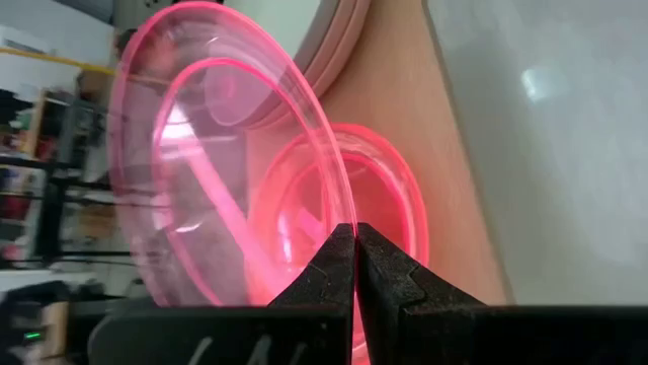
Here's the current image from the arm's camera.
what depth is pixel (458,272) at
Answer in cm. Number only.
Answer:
15.4
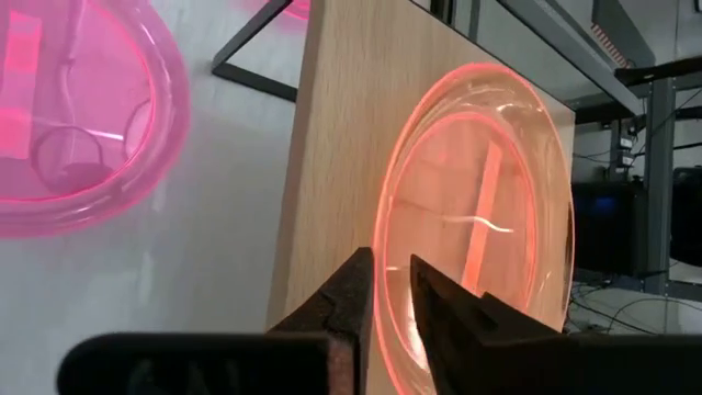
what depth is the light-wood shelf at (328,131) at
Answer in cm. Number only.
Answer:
12.4
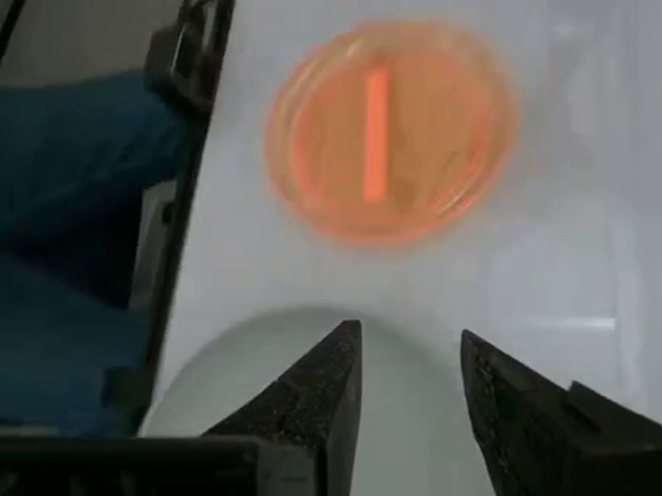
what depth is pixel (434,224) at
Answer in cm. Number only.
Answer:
27.3
